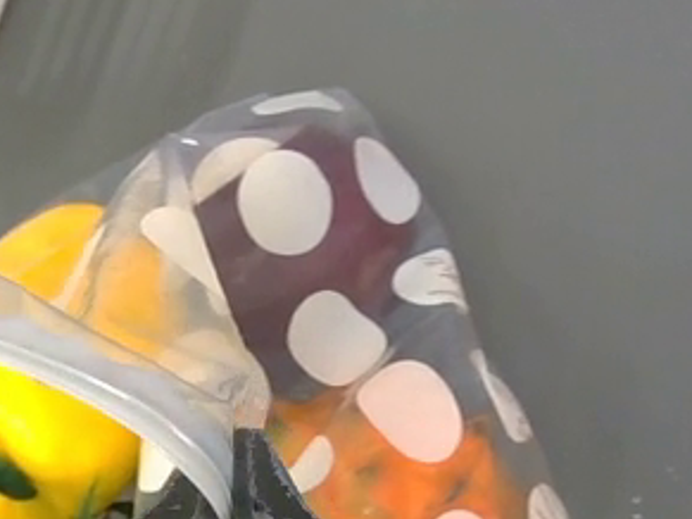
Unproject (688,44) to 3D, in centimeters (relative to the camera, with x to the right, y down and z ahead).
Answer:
(12.3, -7.8, 35.7)

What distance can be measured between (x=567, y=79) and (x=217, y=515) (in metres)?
0.29

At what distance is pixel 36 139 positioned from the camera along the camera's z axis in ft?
1.19

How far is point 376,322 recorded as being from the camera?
275 mm

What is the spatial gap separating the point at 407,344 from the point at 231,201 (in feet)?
0.22

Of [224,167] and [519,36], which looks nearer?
[224,167]

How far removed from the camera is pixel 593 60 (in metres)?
0.36

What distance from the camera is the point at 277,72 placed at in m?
0.36

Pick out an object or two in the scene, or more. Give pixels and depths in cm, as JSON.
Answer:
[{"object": "orange fruit", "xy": [386, 494], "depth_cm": 25.1}]

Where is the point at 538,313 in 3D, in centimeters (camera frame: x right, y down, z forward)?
(6.6, 1.9, 33.3)

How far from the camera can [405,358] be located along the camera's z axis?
273mm

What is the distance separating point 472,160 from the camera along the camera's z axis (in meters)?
0.35

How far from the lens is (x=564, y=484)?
0.32 metres

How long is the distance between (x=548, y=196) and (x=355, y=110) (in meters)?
0.07

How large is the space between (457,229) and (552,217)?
1.32 inches

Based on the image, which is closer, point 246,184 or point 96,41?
point 246,184

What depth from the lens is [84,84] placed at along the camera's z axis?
369mm

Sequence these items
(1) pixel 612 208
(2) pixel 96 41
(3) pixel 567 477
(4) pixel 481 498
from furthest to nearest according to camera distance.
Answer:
(2) pixel 96 41 > (1) pixel 612 208 > (3) pixel 567 477 > (4) pixel 481 498
